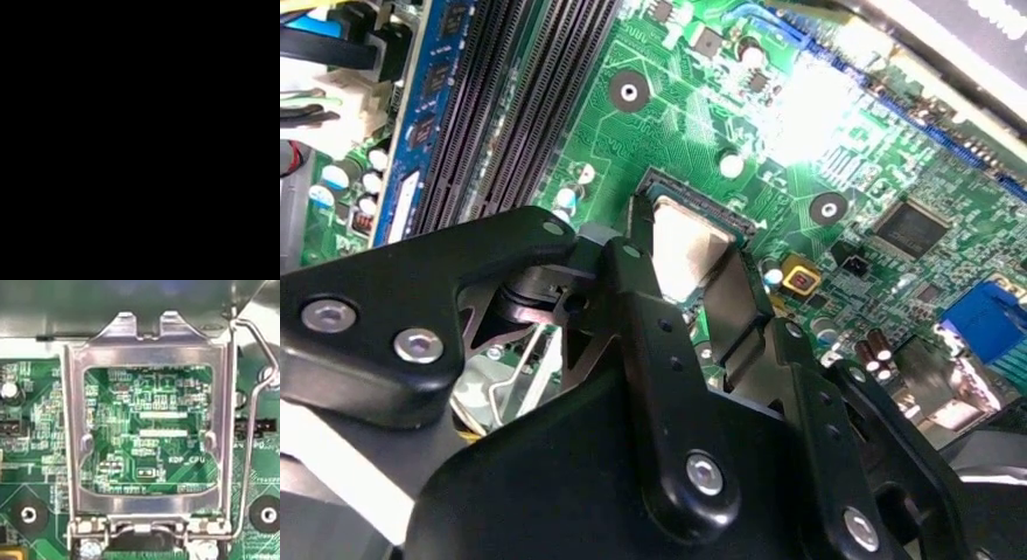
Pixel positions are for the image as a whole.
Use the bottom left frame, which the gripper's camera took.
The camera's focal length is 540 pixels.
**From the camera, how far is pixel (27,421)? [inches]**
It's about 6.7 inches away.

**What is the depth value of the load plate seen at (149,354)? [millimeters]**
148 millimeters or so.

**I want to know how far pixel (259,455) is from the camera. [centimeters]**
I'd estimate 17.2 centimeters.

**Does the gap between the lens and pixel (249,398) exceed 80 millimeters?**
yes

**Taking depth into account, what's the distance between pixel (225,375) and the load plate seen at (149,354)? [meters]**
The distance is about 0.022 meters.

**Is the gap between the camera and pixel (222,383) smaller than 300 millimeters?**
yes

